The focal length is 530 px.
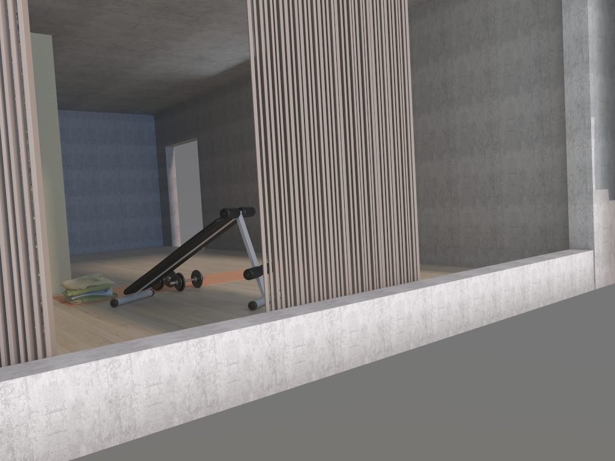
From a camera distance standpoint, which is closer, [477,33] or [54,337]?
[54,337]

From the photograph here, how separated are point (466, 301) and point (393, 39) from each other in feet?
5.14

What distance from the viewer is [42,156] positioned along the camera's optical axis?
513 cm

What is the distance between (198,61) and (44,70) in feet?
8.33

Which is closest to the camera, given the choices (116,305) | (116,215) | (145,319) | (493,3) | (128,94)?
(145,319)

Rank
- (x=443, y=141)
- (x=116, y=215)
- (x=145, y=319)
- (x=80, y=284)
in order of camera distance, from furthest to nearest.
(x=116, y=215) → (x=443, y=141) → (x=80, y=284) → (x=145, y=319)

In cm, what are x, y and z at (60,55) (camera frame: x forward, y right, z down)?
(668, -310, -220)

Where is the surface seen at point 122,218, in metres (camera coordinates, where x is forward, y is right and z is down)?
(10.87, -3.77, -0.24)

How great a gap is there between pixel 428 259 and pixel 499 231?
93cm

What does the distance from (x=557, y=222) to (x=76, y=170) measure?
28.9ft

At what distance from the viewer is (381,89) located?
296cm

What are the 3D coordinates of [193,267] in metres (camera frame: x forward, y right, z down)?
(6.86, -1.47, 0.48)

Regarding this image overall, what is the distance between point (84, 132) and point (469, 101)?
311 inches

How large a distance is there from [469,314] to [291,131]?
1.53m

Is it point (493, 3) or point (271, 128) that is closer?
point (271, 128)

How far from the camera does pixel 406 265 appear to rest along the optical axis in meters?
3.12

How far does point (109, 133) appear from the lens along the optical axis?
10.7 metres

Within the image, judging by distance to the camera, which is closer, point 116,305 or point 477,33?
point 116,305

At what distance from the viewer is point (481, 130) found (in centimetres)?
517

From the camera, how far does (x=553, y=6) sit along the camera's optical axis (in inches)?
179

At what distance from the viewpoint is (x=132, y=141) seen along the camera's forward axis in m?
11.0

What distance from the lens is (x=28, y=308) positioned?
1884 mm

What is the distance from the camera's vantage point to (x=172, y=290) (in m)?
4.99
